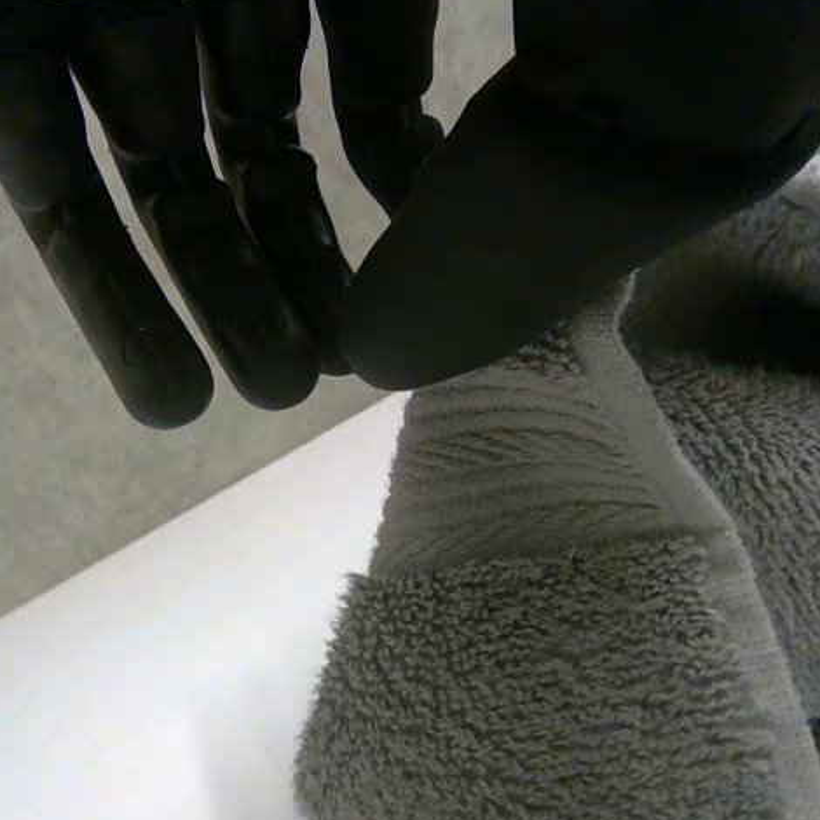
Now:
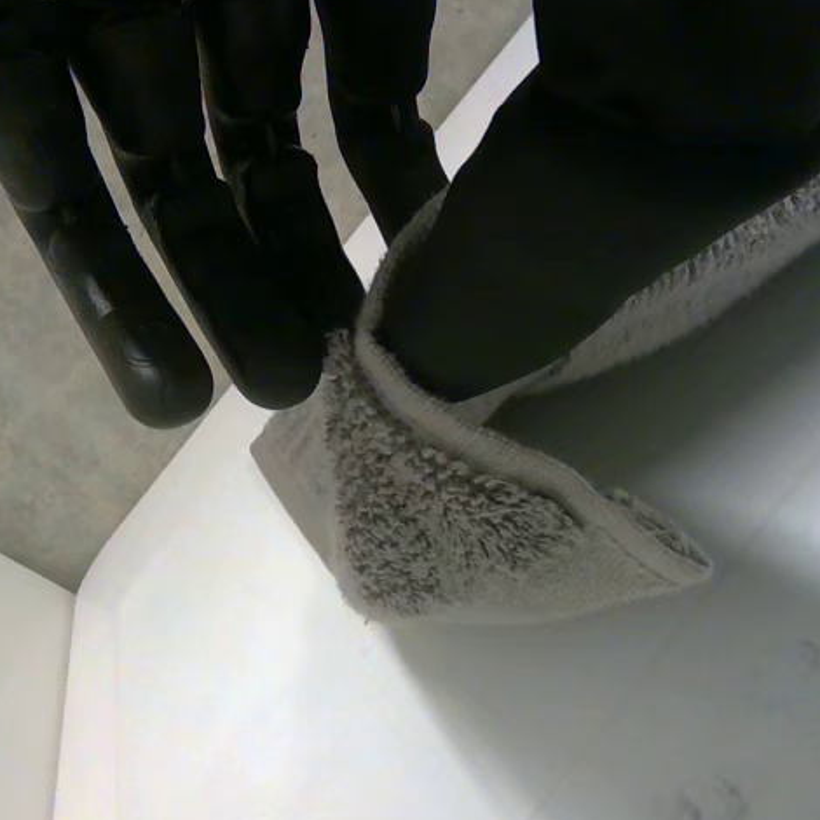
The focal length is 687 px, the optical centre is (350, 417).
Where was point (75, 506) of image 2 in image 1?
out of view
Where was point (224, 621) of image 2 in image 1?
out of view
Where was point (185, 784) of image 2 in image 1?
out of view
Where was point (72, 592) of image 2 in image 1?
out of view
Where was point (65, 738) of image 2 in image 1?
out of view
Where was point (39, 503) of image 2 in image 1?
out of view
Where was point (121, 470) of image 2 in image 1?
out of view
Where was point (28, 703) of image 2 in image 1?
out of view
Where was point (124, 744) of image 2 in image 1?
out of view
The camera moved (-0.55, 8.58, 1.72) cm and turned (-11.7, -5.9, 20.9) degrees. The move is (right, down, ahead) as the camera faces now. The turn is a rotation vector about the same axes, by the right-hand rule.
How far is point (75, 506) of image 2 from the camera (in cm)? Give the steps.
In image 1: out of view, so can't triangulate
Depth by eye ≈ 65.4 cm
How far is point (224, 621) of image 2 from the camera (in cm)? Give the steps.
In image 1: out of view, so can't triangulate
Depth by eye ≈ 38.4 cm
